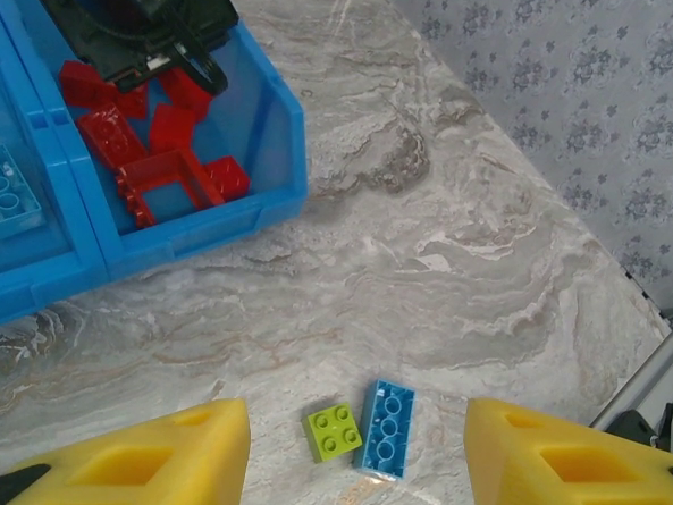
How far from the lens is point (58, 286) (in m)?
0.276

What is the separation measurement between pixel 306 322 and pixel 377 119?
0.869ft

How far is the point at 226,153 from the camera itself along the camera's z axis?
0.412m

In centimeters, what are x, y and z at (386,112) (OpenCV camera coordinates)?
(5.9, -16.3, 51.9)

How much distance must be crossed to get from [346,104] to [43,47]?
0.287 metres

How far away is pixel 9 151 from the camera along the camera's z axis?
1.150 ft

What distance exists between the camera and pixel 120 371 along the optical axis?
30.3 cm

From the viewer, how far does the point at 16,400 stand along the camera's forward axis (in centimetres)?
27.8

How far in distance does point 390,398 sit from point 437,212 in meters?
0.213

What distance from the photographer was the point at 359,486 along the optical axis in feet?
1.025

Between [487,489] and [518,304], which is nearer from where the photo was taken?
[487,489]

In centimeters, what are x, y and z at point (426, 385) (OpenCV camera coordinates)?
(7.4, 11.0, 36.6)

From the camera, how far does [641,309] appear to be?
49.2 cm

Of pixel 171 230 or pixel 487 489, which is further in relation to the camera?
pixel 171 230

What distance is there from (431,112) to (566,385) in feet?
1.122

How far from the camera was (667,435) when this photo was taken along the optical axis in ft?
1.353

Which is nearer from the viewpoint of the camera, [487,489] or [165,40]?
[487,489]

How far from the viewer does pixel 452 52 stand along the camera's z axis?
687 mm

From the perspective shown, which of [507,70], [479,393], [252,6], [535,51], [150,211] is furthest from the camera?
[507,70]

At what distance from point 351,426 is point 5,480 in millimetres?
272

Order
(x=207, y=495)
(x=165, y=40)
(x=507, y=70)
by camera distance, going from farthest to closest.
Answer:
(x=507, y=70) > (x=165, y=40) > (x=207, y=495)

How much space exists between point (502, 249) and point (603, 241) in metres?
0.229

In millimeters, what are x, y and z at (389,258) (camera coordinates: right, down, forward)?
(50, 5, 418)
